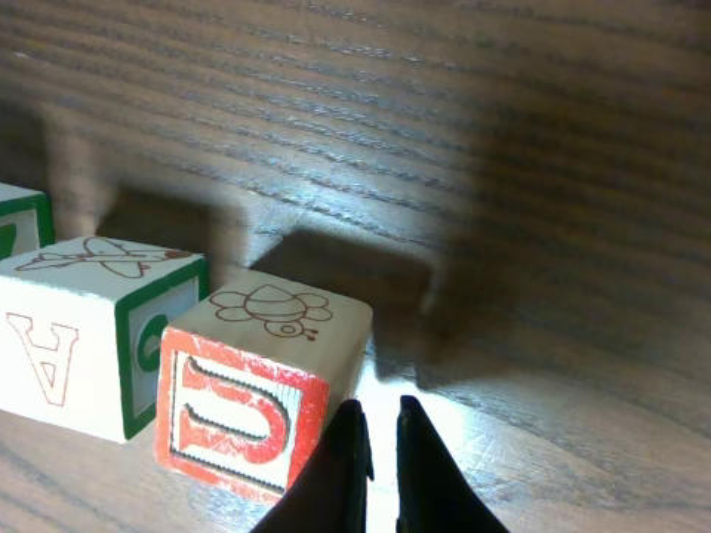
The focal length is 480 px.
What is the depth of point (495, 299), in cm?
9.5
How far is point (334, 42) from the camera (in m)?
0.087
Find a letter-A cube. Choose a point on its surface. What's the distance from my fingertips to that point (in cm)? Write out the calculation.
Where the fingertips would meet: pixel (372, 440), depth ≈ 9.5 cm
Letter-A cube: pixel (79, 301), depth ≈ 8.2 cm
Forward = object depth - fingertip depth = 8.2 - 9.5 = -1.3 cm
Right of the fingertips ≈ -5.0 cm
Down from the fingertips ≈ -2.8 cm
Total distance = √(forward² + right² + down²) = √((-1.3)² + (-5.0)² + (-2.8)²) = 5.9 cm
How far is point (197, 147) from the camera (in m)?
0.099
